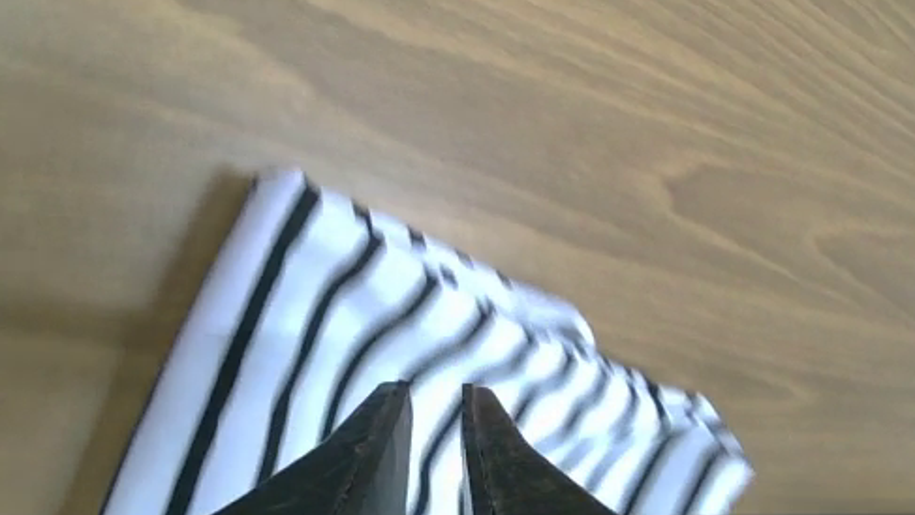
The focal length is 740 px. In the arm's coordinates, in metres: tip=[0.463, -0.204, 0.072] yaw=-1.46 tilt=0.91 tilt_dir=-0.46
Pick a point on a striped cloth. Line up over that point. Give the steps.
Striped cloth: pixel (327, 301)
Spot straight below the gripper: (325, 353)
Gap right in the picture ≈ 0.001 m
Gap up in the picture ≈ 0.014 m
Picture right, in the arm's axes = (cos(yaw), sin(yaw)) = (cos(-1.46), sin(-1.46)) = (0.111, -0.994)
Picture up, in the arm's axes = (-sin(yaw), cos(yaw)) = (0.994, 0.111)
Move = gap right * picture right + gap up * picture up = 0.001 * (0.111, -0.994) + 0.014 * (0.994, 0.111) = (0.014, 0.001) m
New position = tip + move = (0.463, -0.204) + (0.014, 0.001) = (0.477, -0.203) m
Length of the move = sqrt(0.014^2 + 0.001^2) = 0.014 m
Lined up already (within 0.02 m)? 0.014 < 0.02, so yes
